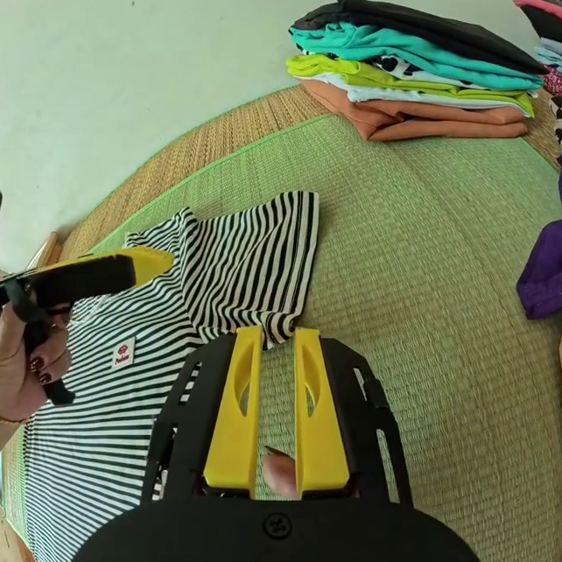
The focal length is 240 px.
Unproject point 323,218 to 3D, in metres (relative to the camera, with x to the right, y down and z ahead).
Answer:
(0.047, -0.071, 0.273)

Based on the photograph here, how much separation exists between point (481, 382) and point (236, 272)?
25.7 cm

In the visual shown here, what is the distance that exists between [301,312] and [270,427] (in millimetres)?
105

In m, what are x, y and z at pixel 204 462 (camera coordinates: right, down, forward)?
(-0.022, 0.049, 0.053)

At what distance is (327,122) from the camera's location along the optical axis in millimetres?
389

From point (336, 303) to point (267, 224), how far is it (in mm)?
138

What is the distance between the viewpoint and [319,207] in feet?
0.883

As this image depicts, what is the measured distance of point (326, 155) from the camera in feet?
1.103

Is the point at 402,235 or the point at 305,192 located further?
the point at 305,192

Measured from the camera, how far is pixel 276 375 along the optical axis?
0.650 feet

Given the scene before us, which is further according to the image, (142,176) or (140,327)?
(142,176)

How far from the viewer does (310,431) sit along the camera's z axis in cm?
6.4

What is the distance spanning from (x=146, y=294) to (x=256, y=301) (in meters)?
0.194

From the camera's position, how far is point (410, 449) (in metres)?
0.129

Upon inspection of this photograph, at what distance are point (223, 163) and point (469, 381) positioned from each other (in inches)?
19.27

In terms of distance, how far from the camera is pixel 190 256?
0.319 metres

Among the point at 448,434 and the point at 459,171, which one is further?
the point at 459,171

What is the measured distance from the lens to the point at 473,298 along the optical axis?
16.7 cm

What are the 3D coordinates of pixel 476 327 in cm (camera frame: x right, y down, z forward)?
(15.4, 2.8, 15.4)

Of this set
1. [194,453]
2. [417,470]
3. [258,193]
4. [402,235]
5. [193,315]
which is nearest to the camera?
[194,453]

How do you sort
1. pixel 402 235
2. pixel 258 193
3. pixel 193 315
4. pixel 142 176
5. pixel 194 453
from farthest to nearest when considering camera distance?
pixel 142 176
pixel 258 193
pixel 193 315
pixel 402 235
pixel 194 453

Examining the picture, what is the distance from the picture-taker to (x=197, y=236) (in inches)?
13.39

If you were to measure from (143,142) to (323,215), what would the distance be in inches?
26.96
